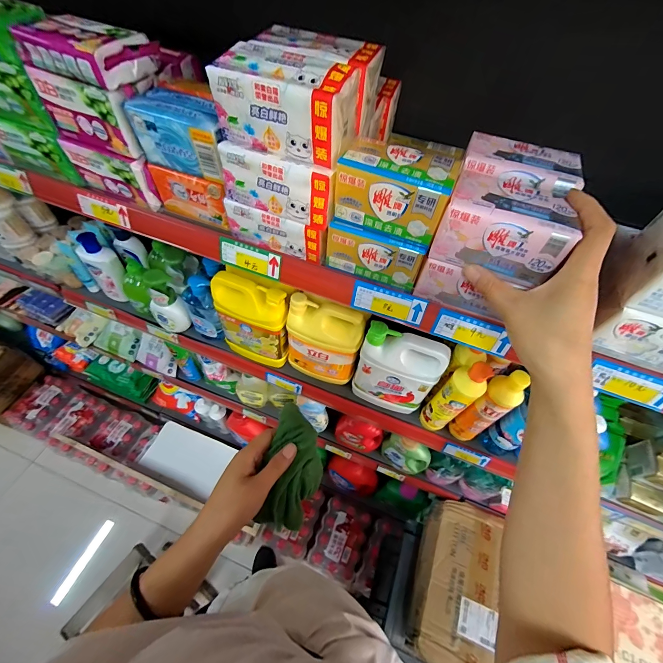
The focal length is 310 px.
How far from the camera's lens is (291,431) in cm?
40.2

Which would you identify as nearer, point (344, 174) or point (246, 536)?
point (344, 174)

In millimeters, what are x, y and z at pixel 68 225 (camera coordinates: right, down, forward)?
(-670, -269, 797)

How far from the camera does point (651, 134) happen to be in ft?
1.382

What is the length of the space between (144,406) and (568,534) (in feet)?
4.914

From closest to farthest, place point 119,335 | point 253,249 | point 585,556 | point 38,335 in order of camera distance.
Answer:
point 585,556, point 253,249, point 119,335, point 38,335

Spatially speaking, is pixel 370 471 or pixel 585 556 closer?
pixel 585 556

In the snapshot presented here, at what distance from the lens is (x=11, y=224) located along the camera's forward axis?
28.27 inches

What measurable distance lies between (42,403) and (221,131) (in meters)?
1.499

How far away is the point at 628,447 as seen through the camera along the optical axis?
0.580 meters

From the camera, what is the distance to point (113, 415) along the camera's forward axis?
4.168 feet

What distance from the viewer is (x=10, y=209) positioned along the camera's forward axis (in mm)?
704

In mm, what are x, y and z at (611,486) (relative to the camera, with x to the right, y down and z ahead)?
(518, 287, 579)

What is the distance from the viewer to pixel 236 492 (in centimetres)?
34.5

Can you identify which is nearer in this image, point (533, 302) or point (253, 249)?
point (533, 302)

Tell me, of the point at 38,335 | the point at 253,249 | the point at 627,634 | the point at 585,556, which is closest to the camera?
the point at 585,556

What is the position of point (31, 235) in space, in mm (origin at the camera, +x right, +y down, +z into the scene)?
(-732, -235, 765)

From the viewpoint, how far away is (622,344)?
1.040ft

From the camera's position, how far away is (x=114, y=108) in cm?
32.7

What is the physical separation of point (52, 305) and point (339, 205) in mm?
1219

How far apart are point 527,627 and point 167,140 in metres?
0.572

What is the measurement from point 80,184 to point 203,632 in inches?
21.55

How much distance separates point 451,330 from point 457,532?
749 millimetres
